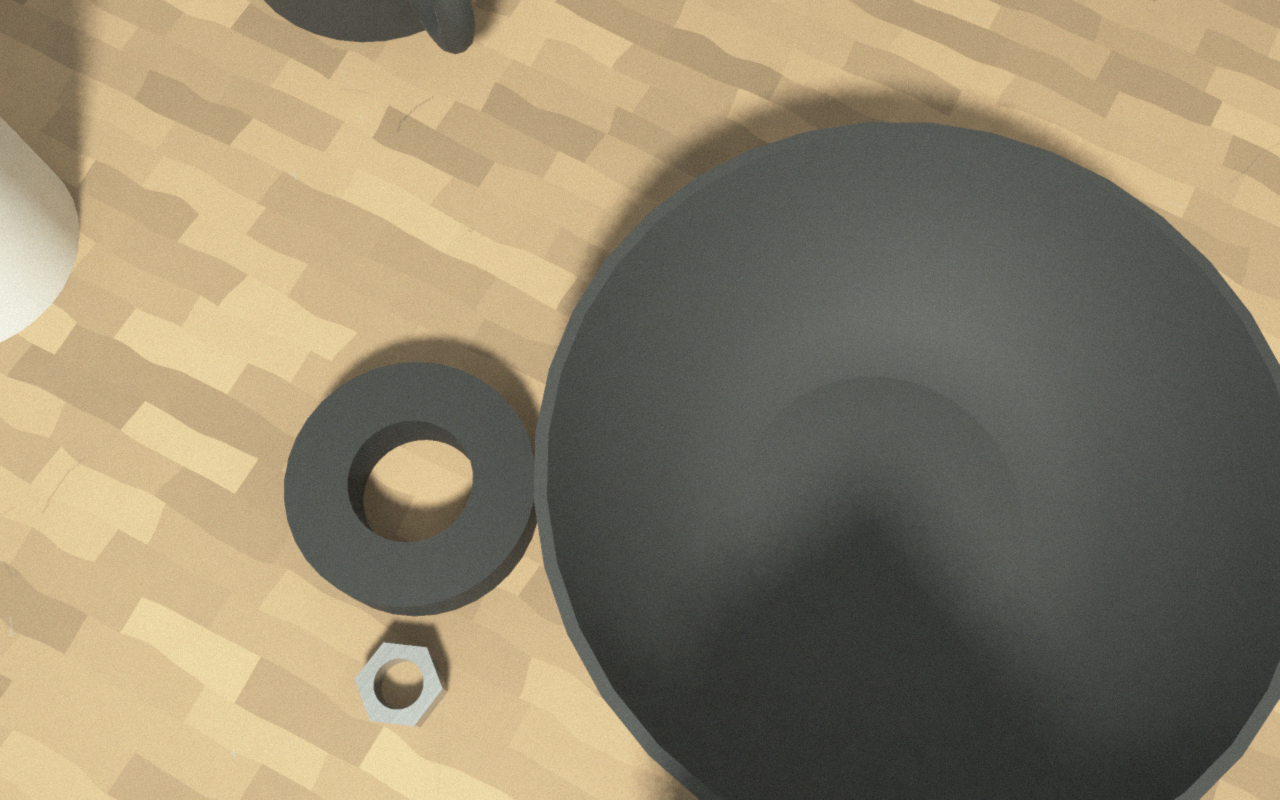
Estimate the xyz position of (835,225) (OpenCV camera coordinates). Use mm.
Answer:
(52, -47, 310)

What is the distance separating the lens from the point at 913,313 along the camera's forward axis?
12.67 inches

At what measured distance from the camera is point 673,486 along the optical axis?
1.004 ft

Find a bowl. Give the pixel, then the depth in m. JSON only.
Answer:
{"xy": [917, 481], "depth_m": 0.314}

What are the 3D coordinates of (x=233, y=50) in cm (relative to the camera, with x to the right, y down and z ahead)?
(-12.5, -10.7, 35.7)

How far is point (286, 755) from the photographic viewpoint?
0.295 m

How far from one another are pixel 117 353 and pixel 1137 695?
0.927ft

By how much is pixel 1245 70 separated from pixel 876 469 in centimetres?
17.8

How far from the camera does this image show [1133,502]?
0.300m

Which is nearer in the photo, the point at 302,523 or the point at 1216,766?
the point at 1216,766

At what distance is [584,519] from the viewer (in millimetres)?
277

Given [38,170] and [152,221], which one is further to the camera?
[152,221]

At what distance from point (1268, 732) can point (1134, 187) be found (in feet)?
0.515

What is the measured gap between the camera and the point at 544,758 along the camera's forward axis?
0.296 meters

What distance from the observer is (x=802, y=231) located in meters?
0.309

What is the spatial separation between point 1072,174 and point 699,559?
0.135 meters

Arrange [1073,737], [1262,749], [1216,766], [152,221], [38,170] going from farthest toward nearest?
1. [152,221]
2. [38,170]
3. [1262,749]
4. [1073,737]
5. [1216,766]

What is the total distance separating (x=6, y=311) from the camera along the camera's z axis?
0.318 metres
